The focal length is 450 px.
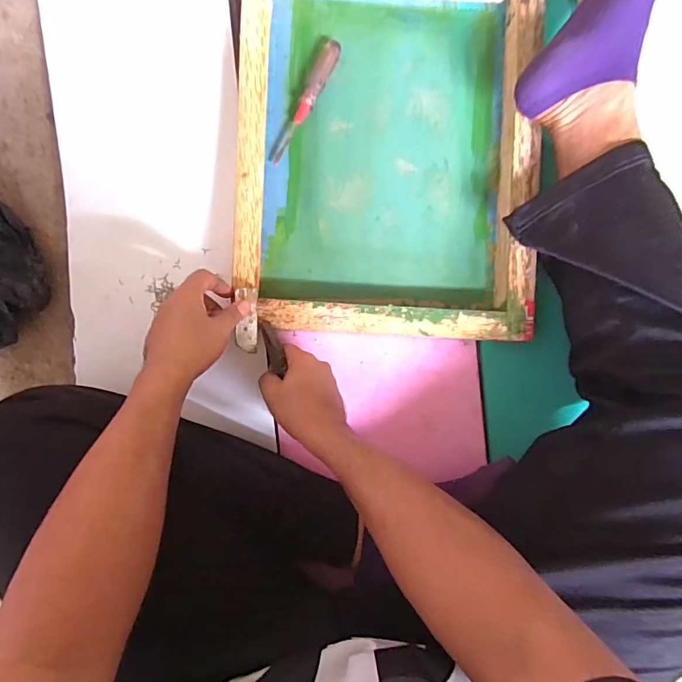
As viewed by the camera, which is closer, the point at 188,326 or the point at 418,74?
the point at 188,326

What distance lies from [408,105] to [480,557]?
1.743 feet

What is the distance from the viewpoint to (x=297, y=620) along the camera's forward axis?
475 millimetres

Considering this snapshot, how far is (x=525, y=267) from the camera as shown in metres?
0.58

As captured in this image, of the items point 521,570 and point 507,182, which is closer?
point 521,570

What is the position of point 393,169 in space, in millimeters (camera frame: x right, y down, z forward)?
(64, -221, 601)

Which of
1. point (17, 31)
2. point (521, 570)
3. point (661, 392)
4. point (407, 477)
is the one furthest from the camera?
point (17, 31)

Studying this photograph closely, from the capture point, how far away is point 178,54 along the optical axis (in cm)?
56.2

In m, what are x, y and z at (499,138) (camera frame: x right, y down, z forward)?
(0.199, -0.261, 0.617)

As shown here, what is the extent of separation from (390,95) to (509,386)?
405 mm

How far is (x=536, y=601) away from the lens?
32.9 cm

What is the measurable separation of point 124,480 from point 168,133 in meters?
0.44

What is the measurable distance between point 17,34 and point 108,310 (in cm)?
35.9

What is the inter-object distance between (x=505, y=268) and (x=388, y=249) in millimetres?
150

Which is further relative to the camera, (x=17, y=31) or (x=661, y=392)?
(x=17, y=31)

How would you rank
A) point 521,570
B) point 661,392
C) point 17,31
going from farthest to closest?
point 17,31
point 661,392
point 521,570

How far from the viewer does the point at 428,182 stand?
0.61 m

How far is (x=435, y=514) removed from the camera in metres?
0.39

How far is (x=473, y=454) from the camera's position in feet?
1.95

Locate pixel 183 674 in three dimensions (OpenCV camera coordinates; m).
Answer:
(-0.154, 0.325, 0.414)

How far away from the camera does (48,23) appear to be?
52.5 cm

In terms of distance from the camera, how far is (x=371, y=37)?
1.928 ft

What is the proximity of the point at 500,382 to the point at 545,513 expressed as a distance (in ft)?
0.59
